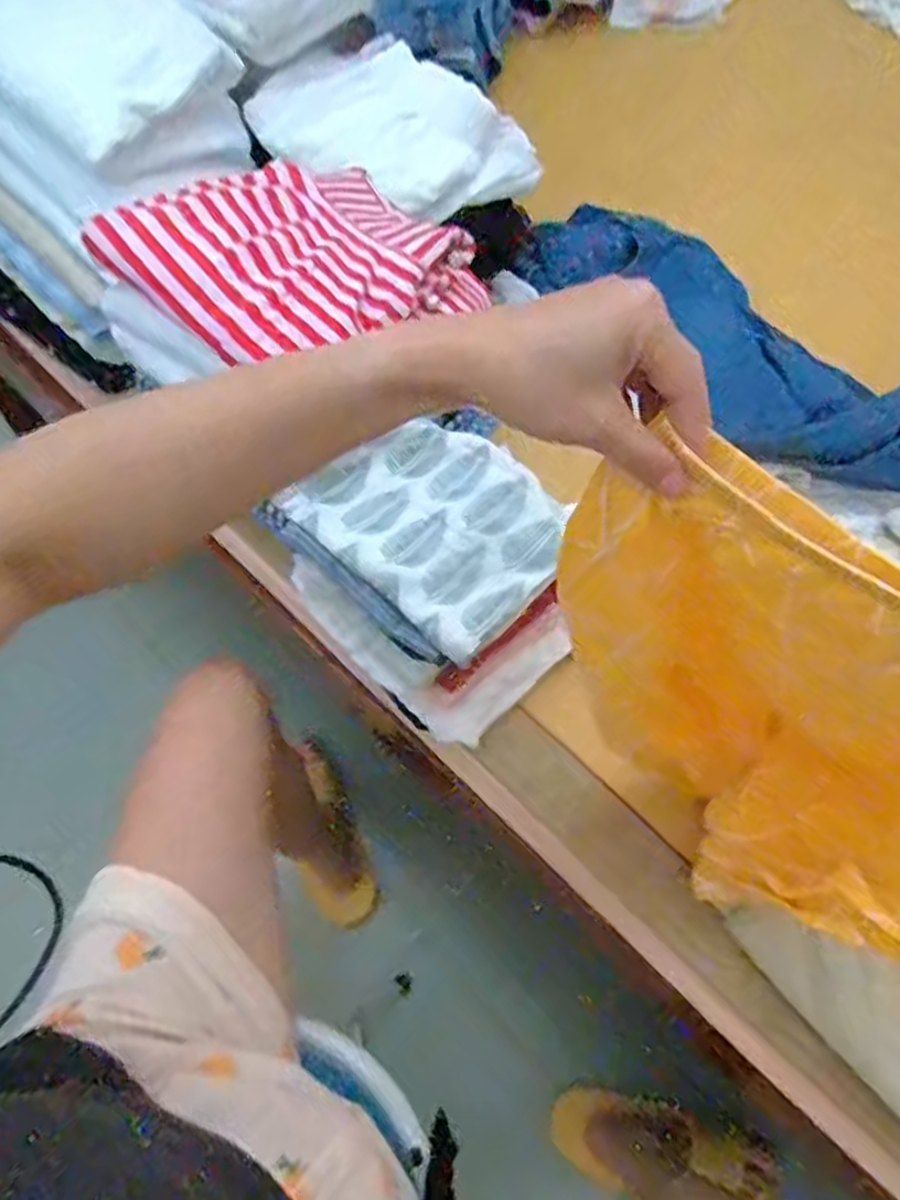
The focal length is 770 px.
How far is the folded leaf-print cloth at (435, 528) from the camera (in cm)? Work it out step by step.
Opposite edges: (346, 454), (521, 615)
Actual size: about 17.8 cm
Size in the image = sqrt((521 - 346)^2 + (615 - 454)^2) = 238 px
Distance = focal length * actual size / size in the image = 770 * 17.8 / 238 = 57.6 cm
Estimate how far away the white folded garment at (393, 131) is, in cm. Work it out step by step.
Opposite edges: (275, 74), (537, 185)
Actual size: about 26.7 cm
Size in the image = sqrt((537 - 275)^2 + (185 - 74)^2) = 285 px
Distance = focal length * actual size / size in the image = 770 * 26.7 / 285 = 72.1 cm
